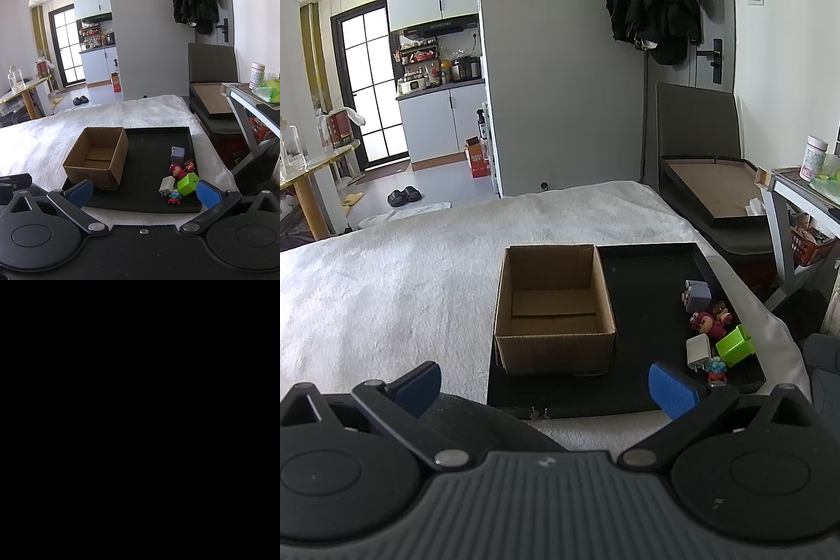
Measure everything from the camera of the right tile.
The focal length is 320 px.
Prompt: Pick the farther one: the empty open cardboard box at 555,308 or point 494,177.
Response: point 494,177

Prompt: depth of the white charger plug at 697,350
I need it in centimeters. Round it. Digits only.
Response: 44

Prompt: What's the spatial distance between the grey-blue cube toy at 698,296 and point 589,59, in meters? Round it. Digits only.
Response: 1.52

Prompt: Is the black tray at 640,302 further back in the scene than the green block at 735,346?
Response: yes

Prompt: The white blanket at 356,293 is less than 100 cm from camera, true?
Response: yes

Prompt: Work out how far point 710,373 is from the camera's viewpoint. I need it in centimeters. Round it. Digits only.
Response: 42

